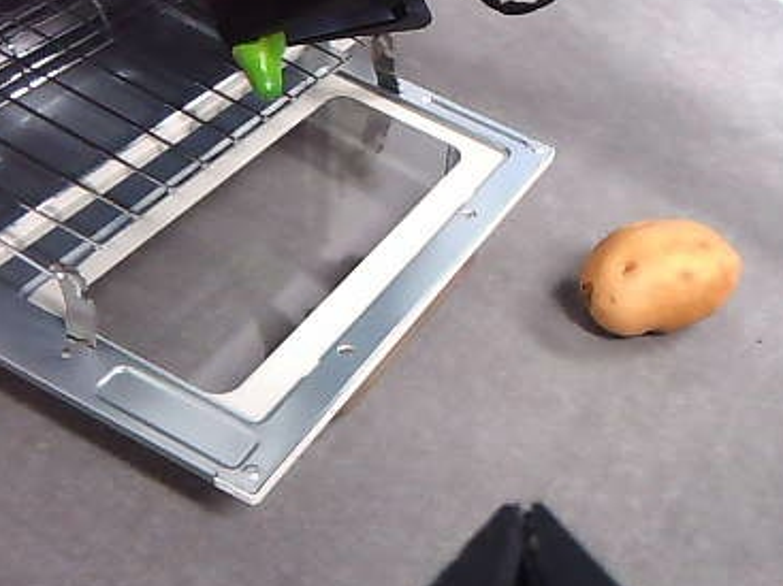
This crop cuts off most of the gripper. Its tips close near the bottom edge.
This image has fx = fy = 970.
Q: Tell me which way, left or right, the TCP should go for the potato at pixel (660, 275).
A: right
Q: Determine the axial distance between the fingertips and the potato at pixel (660, 275). I need it in centimeters.
A: 39.1
